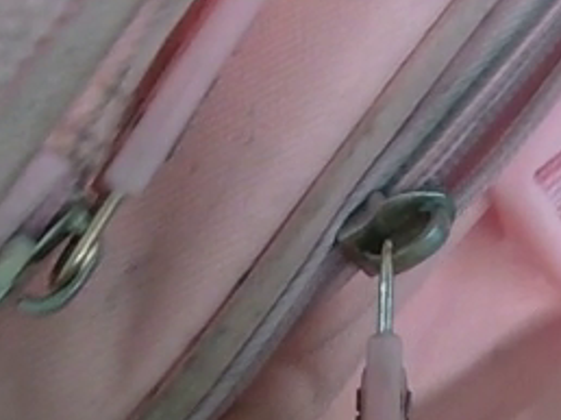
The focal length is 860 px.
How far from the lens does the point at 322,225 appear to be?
0.092m

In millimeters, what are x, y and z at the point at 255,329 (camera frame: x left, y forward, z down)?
(3, 95, 13)

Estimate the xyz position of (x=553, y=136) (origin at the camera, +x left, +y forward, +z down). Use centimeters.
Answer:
(-3.3, 10.0, -0.9)

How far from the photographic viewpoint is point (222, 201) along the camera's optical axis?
91 mm

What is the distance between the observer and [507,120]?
9.6 centimetres

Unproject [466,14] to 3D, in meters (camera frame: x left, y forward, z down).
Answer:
(-0.019, 0.087, -0.020)

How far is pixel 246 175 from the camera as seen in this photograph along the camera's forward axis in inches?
3.55

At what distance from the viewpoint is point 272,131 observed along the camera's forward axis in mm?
89

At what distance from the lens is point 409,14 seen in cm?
8.7

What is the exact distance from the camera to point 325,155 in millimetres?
90

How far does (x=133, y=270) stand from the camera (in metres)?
0.093

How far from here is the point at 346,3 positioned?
0.286 feet
